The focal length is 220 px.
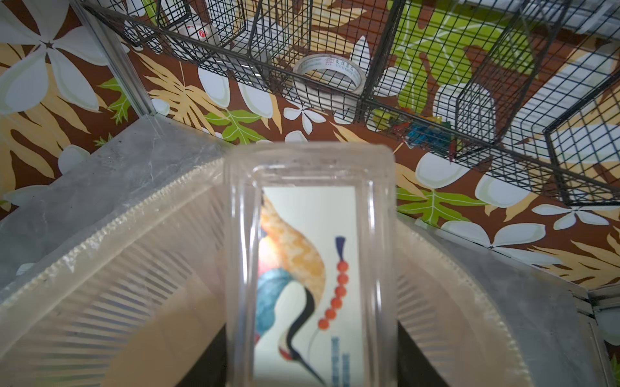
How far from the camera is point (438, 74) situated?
1.008 feet

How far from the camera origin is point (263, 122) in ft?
1.685

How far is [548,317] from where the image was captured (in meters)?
0.419

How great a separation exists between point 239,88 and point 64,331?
0.444 m

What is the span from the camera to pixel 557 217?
386 millimetres

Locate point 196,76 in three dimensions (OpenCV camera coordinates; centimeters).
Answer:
(-25.7, -24.7, 49.4)

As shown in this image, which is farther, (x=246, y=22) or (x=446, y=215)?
(x=446, y=215)

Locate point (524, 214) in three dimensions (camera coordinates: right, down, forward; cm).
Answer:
(40.4, 3.9, 40.8)

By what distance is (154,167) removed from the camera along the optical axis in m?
0.526

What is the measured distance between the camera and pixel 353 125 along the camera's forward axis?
0.424 metres

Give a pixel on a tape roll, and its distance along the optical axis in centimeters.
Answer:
(326,71), 28.9 centimeters

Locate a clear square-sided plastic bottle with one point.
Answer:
(308,268)

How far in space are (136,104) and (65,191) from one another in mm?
277

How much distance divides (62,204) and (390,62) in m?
0.680

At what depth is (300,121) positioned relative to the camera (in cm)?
46.9

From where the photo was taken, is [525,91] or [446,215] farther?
[446,215]

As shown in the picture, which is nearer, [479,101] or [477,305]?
[477,305]

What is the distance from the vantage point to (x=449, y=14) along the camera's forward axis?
0.258 m

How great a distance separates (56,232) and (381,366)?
62.8cm
